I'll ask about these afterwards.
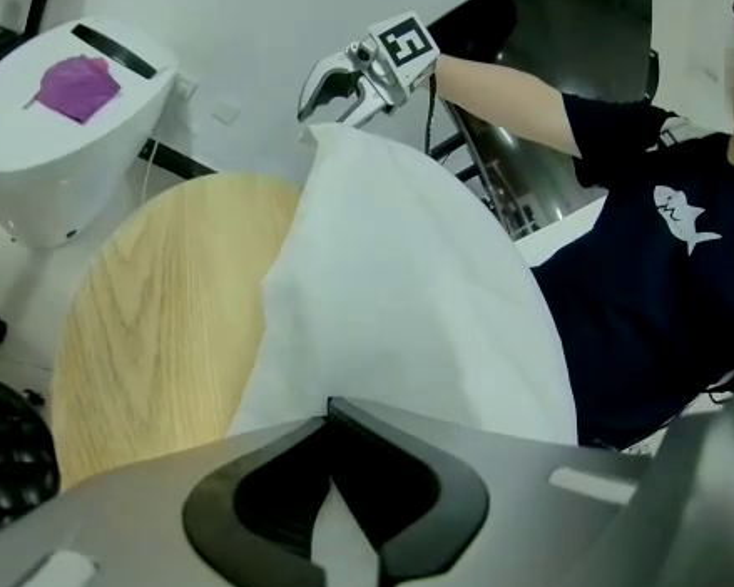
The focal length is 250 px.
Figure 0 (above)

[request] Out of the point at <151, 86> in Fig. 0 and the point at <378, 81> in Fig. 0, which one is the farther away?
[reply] the point at <151, 86> in Fig. 0
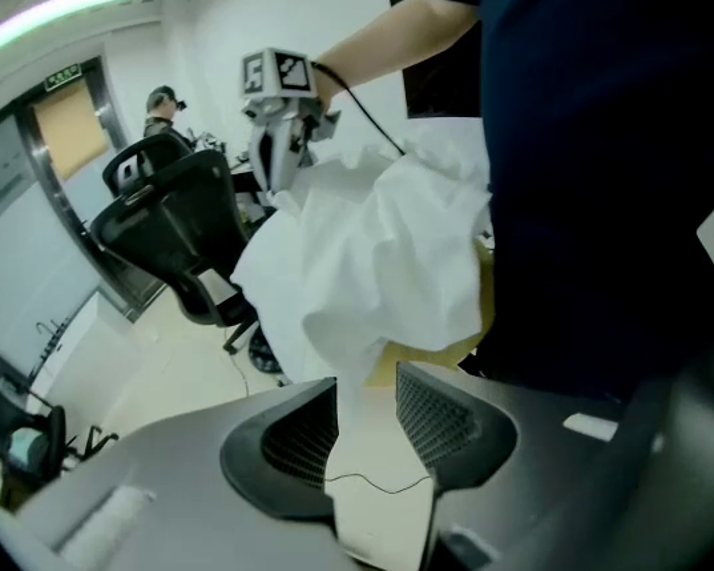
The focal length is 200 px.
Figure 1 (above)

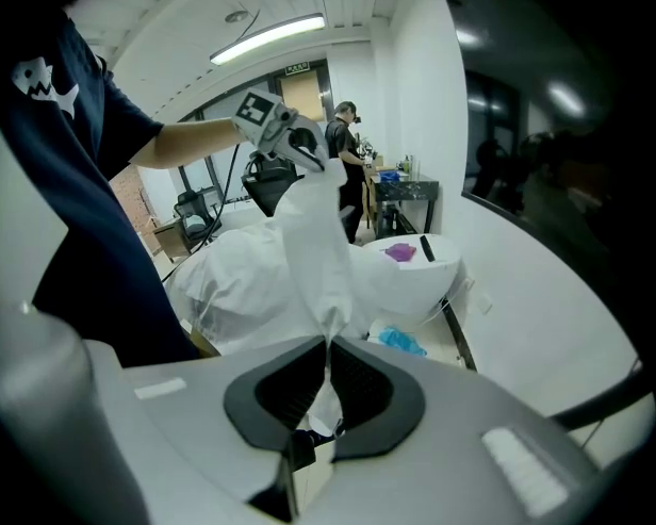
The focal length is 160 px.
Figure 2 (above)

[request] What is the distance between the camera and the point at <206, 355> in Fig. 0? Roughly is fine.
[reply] Somewhere near 160 millimeters.
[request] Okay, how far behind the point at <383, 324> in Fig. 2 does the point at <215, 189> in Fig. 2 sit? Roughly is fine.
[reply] The point at <215, 189> in Fig. 2 is farther by 1725 millimeters.
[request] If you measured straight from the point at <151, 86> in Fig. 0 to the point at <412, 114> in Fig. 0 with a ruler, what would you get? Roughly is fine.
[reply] Best guess: 929 millimeters.
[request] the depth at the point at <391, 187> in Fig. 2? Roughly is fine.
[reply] It's 1075 millimeters away.
